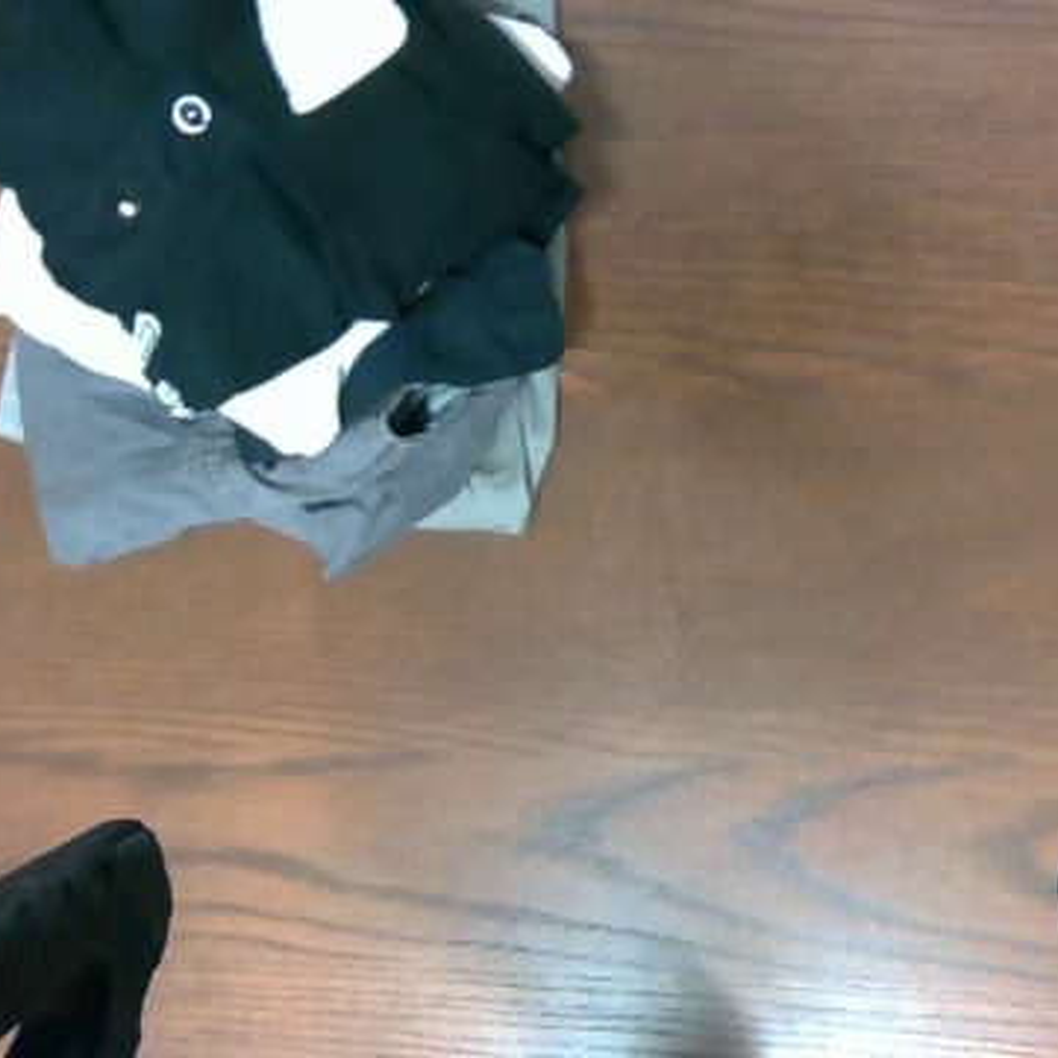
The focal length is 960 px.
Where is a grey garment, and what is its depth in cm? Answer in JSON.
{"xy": [145, 474], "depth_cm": 43.2}
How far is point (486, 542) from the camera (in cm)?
48.5
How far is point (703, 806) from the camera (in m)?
0.45
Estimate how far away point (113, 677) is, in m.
0.50
